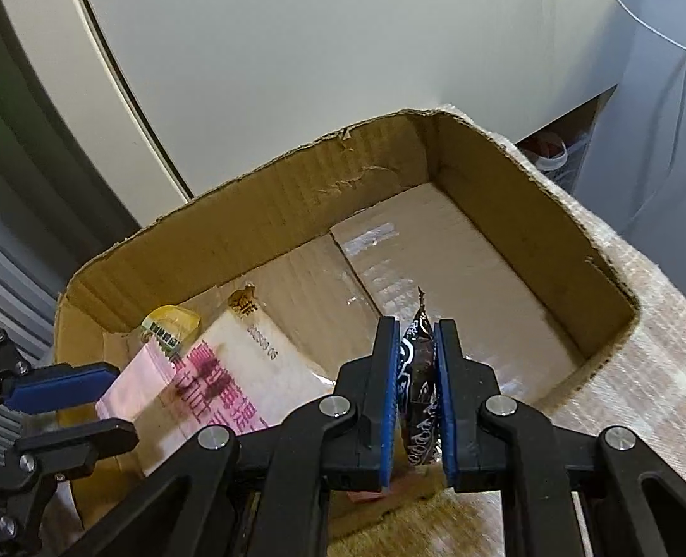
How far is point (619, 95) beyond point (93, 109) as seen from the camera? I need it in cm. -> Around 30.0 centimetres, I think.
What's the distance to point (219, 315) from the camera position? I need it in cm. -> The camera is 19.2 centimetres from point (219, 315).
I'm trying to tell which is farther from the camera, point (489, 465) or point (257, 87). -> The farther one is point (257, 87).
how far away is point (585, 448) from the camera in this shot
I need it in cm. -> About 6.5 centimetres.
camera to point (254, 205) distance pls
I need it in cm. -> Looks like 21.6 centimetres.
